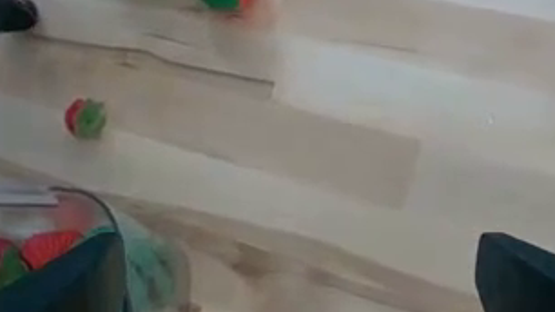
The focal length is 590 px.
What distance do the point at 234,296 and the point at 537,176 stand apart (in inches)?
7.22

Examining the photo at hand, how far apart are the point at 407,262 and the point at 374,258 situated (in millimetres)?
18

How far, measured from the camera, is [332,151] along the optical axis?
1.168 feet

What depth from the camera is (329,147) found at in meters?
0.357

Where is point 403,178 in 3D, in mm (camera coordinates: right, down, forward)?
(72, 13, 342)

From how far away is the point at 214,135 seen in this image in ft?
1.239

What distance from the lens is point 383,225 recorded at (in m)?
0.339

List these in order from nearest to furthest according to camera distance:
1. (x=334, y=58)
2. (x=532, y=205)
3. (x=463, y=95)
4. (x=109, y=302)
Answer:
1. (x=109, y=302)
2. (x=532, y=205)
3. (x=463, y=95)
4. (x=334, y=58)

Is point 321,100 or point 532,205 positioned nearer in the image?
point 532,205

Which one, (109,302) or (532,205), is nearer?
(109,302)

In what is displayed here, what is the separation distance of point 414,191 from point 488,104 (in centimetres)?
6.5

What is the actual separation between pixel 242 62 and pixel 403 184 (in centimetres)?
12.9

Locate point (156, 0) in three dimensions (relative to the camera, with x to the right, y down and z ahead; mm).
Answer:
(-84, -108, 412)

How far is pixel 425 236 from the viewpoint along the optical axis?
332 mm

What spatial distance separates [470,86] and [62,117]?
27.0 centimetres

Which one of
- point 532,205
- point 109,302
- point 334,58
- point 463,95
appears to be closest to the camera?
point 109,302

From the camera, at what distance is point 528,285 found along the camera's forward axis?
0.303ft

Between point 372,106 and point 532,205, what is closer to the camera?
point 532,205

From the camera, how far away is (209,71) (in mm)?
389

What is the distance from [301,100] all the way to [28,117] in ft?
0.652

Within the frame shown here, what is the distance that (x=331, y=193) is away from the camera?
35.1cm

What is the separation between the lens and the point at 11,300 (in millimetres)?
75

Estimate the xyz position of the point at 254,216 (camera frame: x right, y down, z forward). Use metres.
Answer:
(-0.014, 0.037, 0.359)
